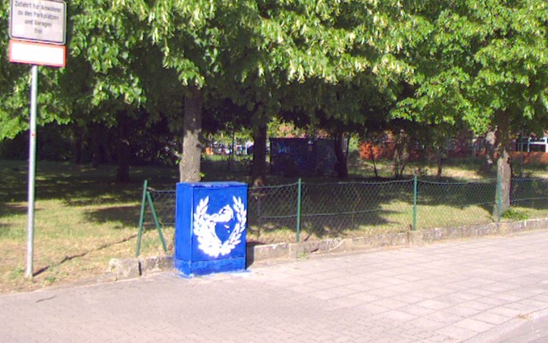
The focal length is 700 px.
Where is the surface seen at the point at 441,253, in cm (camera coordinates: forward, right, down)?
(983, 227, 107)

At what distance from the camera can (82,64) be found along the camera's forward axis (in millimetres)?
8330

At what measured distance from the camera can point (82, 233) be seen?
10.0 m

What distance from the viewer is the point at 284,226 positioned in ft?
37.3

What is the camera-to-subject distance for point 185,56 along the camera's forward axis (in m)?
7.27

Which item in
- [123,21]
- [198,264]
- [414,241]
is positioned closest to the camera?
[123,21]

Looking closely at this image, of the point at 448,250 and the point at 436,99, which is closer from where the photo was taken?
the point at 448,250

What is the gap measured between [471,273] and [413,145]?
57.3ft

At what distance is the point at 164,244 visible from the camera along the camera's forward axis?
29.8 ft

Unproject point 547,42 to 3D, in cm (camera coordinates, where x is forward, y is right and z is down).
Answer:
(1188, 448, -206)

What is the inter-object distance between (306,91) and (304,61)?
2.53 m

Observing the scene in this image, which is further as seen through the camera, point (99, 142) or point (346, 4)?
point (99, 142)

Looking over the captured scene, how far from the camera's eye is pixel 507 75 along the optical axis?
40.7 ft

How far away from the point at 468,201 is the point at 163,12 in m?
11.7

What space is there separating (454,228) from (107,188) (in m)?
11.3

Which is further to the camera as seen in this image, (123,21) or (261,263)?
(261,263)

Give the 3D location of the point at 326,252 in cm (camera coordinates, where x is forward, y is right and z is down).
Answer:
(956, 70, 105)

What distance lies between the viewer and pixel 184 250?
25.8 feet

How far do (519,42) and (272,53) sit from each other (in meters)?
5.84

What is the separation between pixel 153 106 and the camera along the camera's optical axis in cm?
941

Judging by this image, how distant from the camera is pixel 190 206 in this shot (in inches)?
306

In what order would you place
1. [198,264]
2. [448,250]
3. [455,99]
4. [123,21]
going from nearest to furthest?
[123,21] → [198,264] → [448,250] → [455,99]

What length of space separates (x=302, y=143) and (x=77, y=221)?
671 inches
